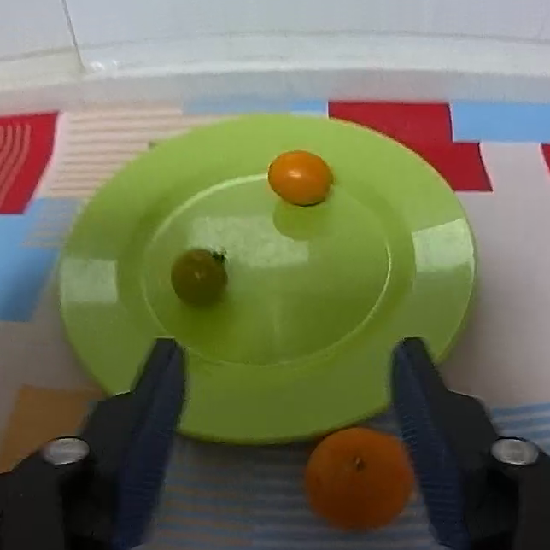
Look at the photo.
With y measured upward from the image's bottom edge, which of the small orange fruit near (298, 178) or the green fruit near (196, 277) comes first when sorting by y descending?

The small orange fruit.

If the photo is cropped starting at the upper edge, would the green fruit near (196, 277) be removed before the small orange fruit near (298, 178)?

No.

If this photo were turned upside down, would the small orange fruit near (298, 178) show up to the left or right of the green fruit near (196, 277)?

Left.

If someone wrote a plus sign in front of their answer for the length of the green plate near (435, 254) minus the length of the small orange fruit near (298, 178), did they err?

No.

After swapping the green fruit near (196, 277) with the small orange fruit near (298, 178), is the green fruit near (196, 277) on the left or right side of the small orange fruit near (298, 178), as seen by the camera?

Right.

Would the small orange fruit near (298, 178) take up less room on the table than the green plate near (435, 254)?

Yes.

